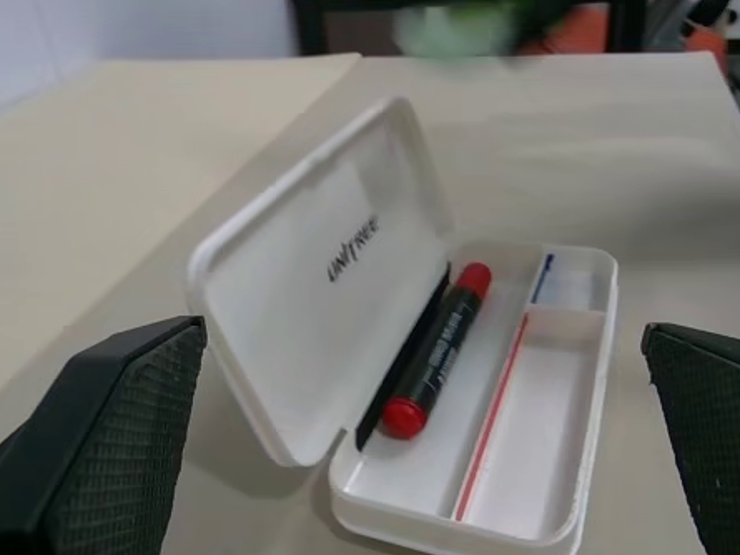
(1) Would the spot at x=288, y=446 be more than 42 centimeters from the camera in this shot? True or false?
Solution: false
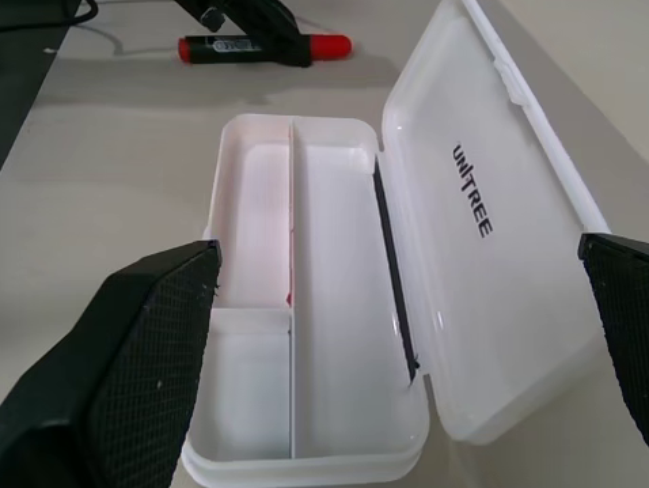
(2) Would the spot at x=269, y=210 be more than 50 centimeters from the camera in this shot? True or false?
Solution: false
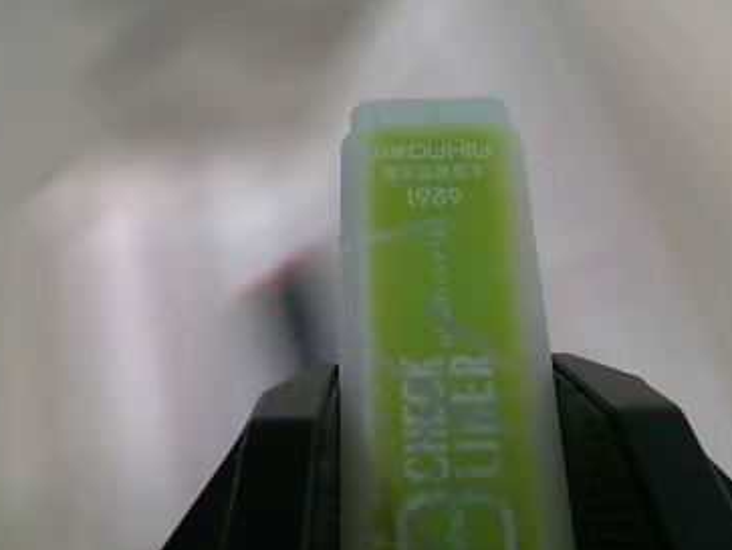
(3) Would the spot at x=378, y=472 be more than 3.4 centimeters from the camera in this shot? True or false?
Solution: true
